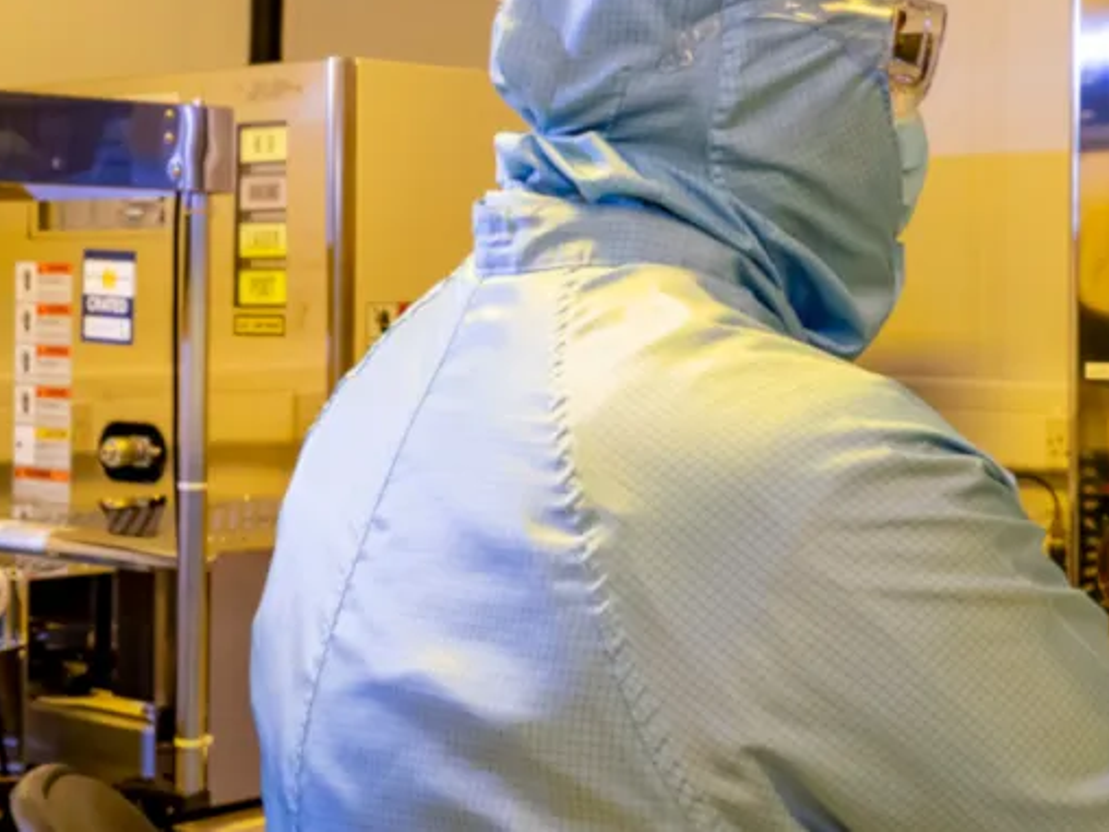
### what is distance of the safety glasses near 913,49 to the camera
(1) 1.56 m (2) 2.21 m (3) 3.14 m (4) 4.47 m
1

### Looking at this photo, what's the depth of the spot at pixel 241,498?
(1) 6.42 m (2) 10.73 m (3) 3.84 m (4) 2.30 m
4

### Depth estimate for the face mask near 911,162, please.
(1) 1.58 m (2) 2.36 m (3) 1.06 m (4) 0.71 m
1

### Could you tell me how far apart the face mask near 911,162 and the safety glasses near 913,49 really are?
(1) 0.06 m (2) 0.04 m
1

### Please report the distance between the lens and the spot at pixel 568,468.
(1) 5.07 m (2) 2.61 m (3) 0.69 m (4) 1.34 m
4

### The spot at pixel 525,435 — depth?
(1) 0.80 m (2) 0.48 m (3) 2.31 m (4) 1.36 m
4

